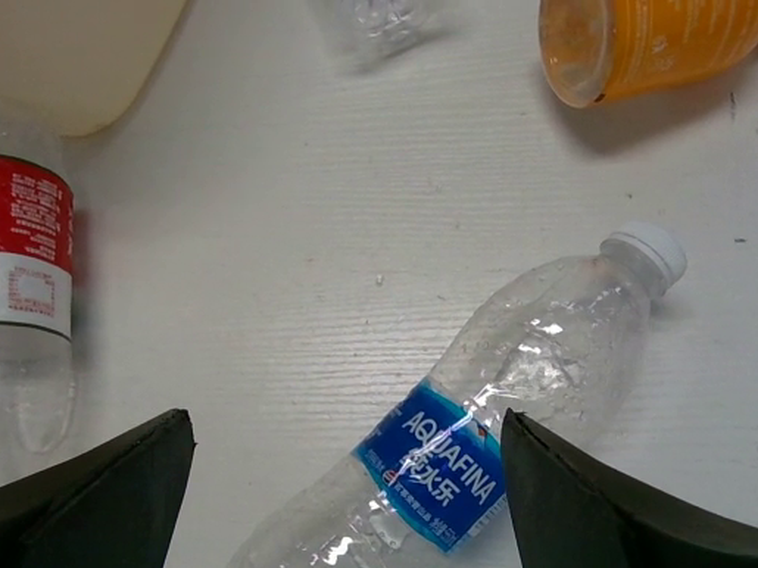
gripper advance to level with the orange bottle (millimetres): 159
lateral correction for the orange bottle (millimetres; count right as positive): 101
